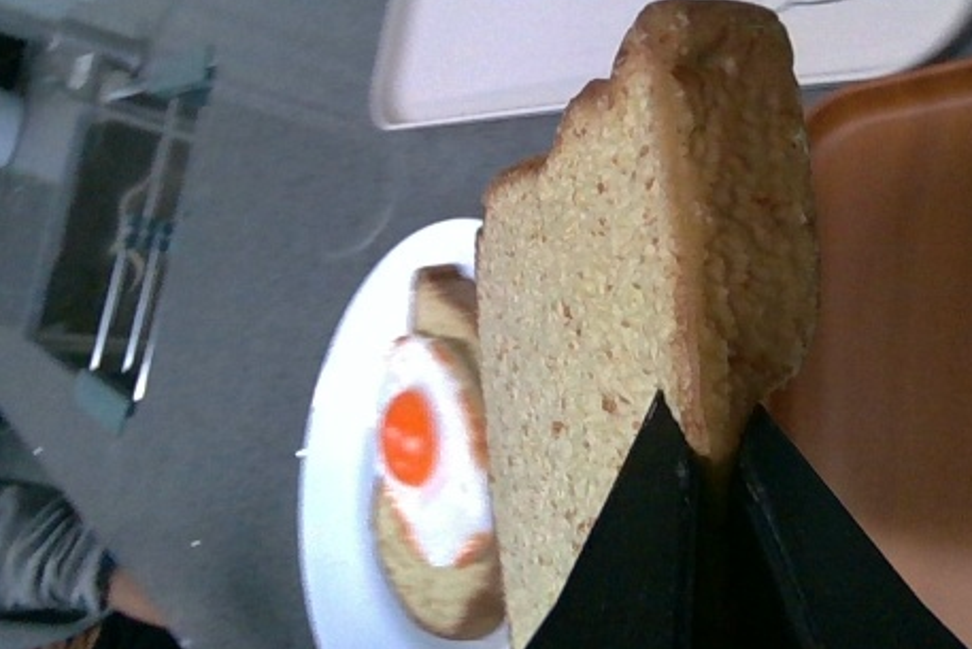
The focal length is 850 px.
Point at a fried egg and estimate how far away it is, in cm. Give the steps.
Location: (432, 441)
Edges: (421, 336), (440, 567)
Size in pixels = √((440 - 421)² + (567 - 336)²) = 232 px
True size ≈ 9.6 cm
Distance from the camera = focal length × true size / size in pixels = 850 × 9.6 / 232 = 35.2 cm
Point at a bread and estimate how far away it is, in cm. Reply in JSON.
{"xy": [649, 252], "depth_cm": 9.5}
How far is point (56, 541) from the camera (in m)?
1.12
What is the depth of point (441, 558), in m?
0.35
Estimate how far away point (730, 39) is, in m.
0.09
